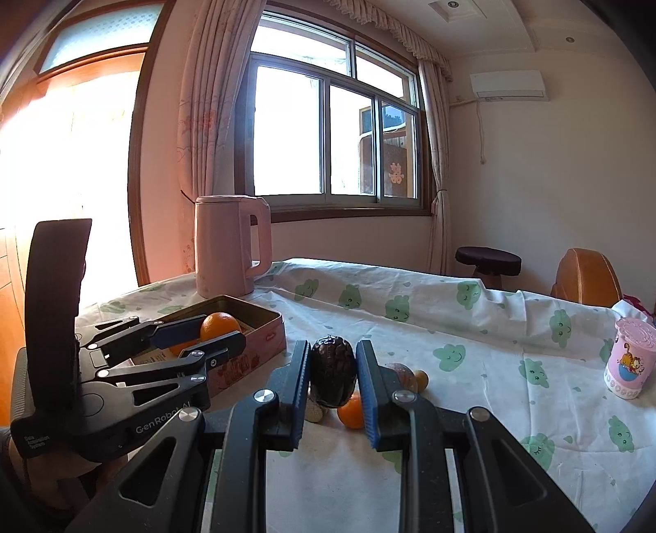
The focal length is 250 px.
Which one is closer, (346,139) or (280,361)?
(280,361)

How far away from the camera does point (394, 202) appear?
200.8 centimetres

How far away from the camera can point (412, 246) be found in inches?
85.10

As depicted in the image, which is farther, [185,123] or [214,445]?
[185,123]

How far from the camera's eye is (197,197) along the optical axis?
949mm

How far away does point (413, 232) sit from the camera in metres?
2.132

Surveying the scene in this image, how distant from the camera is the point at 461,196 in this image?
2.204 metres

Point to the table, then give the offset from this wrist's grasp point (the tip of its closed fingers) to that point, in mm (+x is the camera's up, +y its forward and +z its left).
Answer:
(471,393), offset (-85, 96, -153)

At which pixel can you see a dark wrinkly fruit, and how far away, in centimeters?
[333,376], 10.9 centimeters

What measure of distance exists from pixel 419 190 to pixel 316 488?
7.921ft

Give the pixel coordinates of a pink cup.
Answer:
(629, 358)

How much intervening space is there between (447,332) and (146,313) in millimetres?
550

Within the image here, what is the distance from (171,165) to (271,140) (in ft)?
2.031

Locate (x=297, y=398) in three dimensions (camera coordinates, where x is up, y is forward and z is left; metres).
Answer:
(-0.040, 0.079, 0.011)

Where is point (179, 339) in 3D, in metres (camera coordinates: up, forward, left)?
(-0.046, 0.173, 0.122)

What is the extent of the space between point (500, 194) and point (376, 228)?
134.9cm

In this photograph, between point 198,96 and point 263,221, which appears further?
point 198,96

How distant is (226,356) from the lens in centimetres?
15.6

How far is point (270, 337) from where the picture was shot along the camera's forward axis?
0.306 metres

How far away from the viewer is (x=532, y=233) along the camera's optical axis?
1.731m
